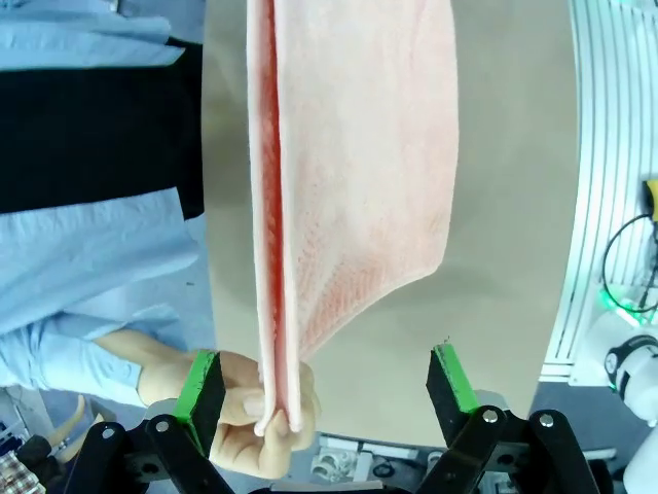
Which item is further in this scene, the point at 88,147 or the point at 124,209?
the point at 124,209

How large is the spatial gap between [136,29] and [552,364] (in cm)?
99.1

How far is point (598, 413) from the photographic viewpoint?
1.441 m

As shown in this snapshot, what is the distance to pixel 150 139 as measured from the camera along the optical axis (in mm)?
494

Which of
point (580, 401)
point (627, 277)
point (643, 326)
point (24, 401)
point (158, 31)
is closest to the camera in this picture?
point (158, 31)

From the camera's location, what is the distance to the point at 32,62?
0.996 feet

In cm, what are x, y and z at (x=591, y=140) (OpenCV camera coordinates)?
(49.7, -21.2, 55.9)

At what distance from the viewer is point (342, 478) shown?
5.719ft

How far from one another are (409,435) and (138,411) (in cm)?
214.4

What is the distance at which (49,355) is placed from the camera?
38.6cm

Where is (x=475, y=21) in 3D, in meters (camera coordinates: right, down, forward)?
(0.213, -0.335, 0.438)

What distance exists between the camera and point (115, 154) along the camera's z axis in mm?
443

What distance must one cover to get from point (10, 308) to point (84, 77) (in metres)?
0.309

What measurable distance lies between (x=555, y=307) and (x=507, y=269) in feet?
0.364

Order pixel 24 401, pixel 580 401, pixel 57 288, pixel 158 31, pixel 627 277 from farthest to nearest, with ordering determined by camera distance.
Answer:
pixel 24 401 > pixel 580 401 > pixel 627 277 > pixel 158 31 > pixel 57 288

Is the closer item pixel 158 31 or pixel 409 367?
pixel 158 31

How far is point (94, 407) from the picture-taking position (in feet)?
7.367

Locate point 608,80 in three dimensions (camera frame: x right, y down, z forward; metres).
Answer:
(0.537, -0.330, 0.516)

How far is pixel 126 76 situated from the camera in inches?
17.13

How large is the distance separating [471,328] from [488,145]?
0.930 ft

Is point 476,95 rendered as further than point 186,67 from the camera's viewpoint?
No

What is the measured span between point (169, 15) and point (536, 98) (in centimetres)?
168.4

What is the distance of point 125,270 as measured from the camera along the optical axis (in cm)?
48.1
